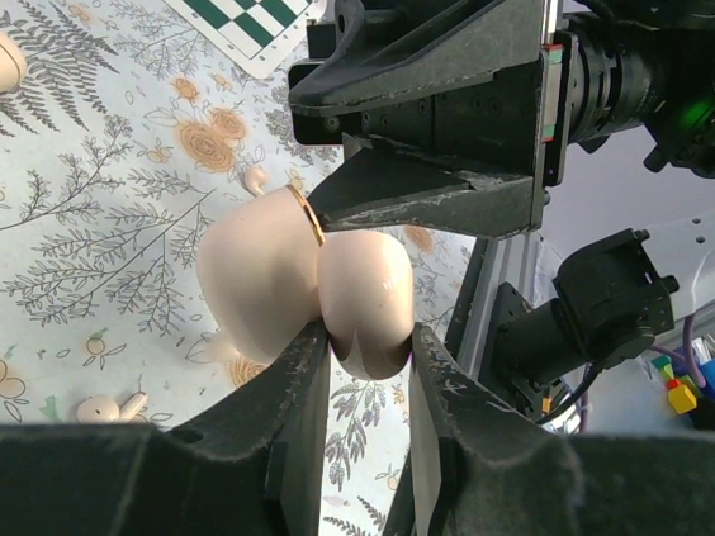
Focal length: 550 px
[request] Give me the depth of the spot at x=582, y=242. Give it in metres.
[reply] 0.764 m
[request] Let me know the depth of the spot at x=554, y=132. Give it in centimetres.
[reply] 18.3 cm
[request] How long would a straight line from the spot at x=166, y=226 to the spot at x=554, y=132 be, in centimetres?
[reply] 22.6 cm
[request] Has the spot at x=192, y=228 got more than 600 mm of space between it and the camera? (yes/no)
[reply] No
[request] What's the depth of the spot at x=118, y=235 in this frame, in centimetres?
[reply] 29.5 cm
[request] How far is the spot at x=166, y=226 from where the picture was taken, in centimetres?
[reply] 32.0 cm
